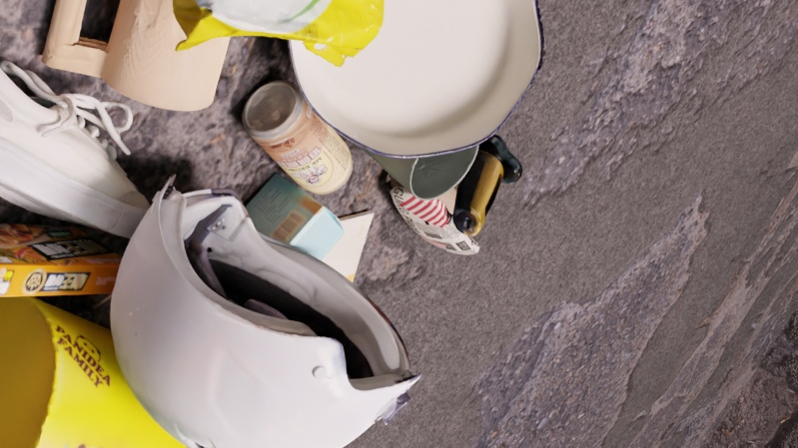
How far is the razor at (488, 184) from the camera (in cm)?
97.8
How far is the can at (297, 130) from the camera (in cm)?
80.7
